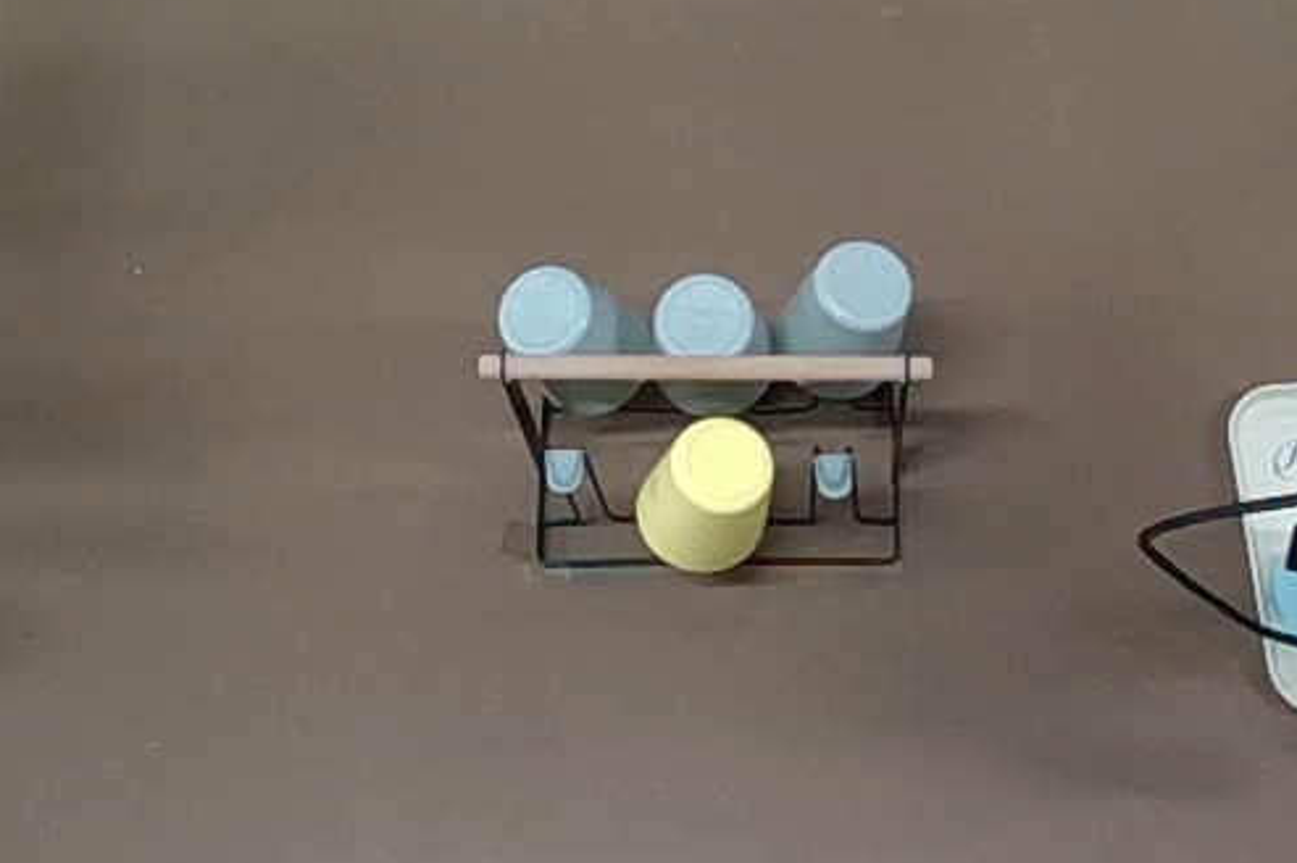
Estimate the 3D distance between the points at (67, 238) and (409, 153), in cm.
24.1
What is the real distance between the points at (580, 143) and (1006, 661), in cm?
47.0
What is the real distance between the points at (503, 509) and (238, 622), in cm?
18.2
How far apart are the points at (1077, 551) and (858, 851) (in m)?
0.24
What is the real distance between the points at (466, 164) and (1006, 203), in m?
0.38
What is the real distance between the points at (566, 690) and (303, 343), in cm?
30.3
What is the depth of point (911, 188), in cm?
119.4
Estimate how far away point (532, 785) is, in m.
1.06
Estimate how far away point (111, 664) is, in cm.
108.5
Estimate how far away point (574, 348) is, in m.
0.97
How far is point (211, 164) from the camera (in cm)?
120.2
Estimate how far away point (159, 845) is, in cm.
104.9
